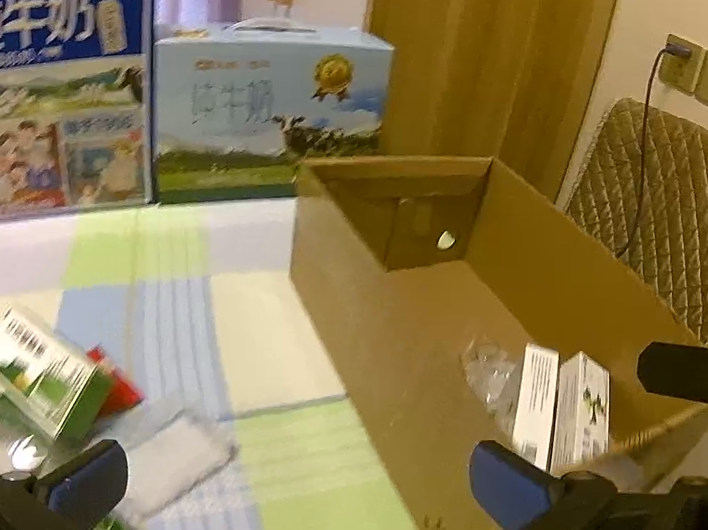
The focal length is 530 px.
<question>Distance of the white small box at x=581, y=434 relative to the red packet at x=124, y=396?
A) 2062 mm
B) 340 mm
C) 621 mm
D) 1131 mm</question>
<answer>B</answer>
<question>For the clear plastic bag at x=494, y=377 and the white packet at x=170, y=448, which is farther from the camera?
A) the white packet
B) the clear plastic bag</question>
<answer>B</answer>
